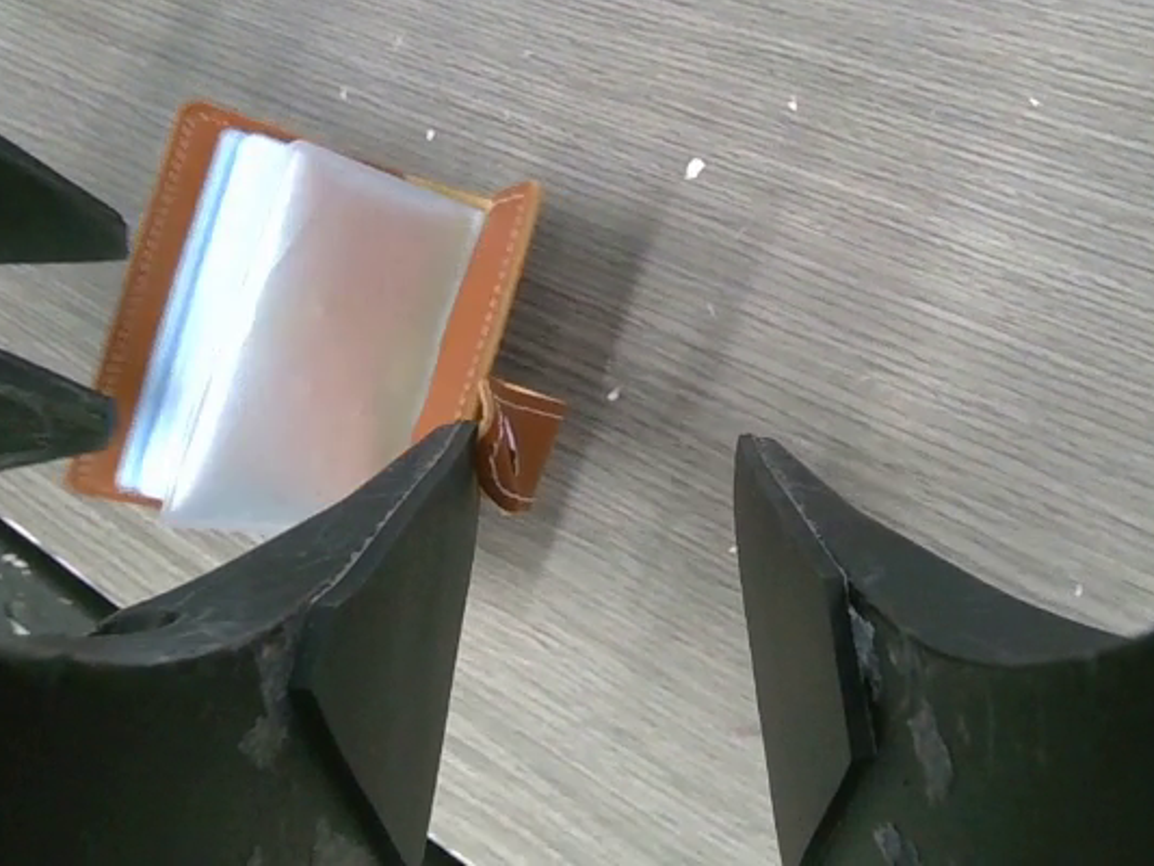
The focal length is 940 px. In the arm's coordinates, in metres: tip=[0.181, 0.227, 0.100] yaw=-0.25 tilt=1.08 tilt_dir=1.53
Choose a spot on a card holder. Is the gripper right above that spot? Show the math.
Card holder: pixel (466, 340)
Going straight down, the gripper lands at: (732, 472)
Gap right in the picture ≈ -0.054 m
Gap up in the picture ≈ 0.030 m
Picture right, in the arm's axes = (cos(yaw), sin(yaw)) = (cos(-0.25), sin(-0.25)) = (0.969, -0.247)
Picture up, in the arm's axes = (-sin(yaw), cos(yaw)) = (0.247, 0.969)
Move = gap right × picture right + gap up × picture up = -0.054 × (0.969, -0.247) + 0.030 × (0.247, 0.969) = (-0.045, 0.042) m
New position = tip + move = (0.181, 0.227) + (-0.045, 0.042) = (0.136, 0.269) m
Distance to move = √((-0.045)² + 0.042²) = 0.062 m
Lined up (within 0.02 m)? 0.062 ≥ 0.02, so no
